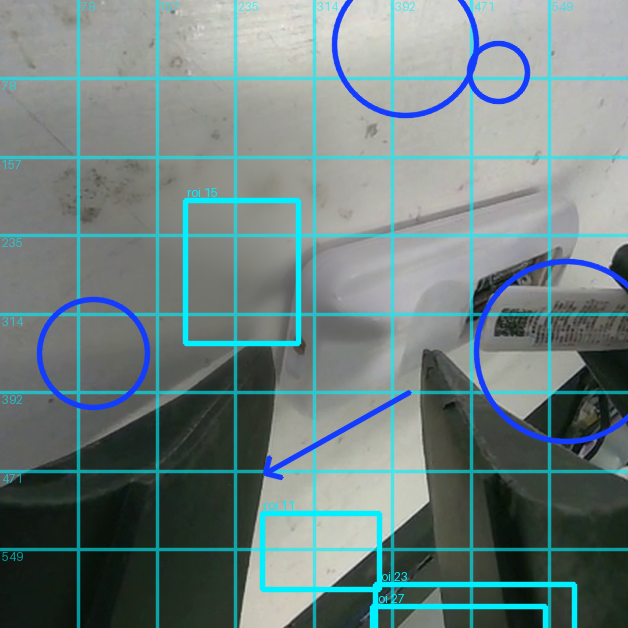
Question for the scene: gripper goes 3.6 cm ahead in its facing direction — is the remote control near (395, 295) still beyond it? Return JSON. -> {"result": false}
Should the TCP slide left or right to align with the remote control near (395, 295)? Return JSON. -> {"result": "right"}
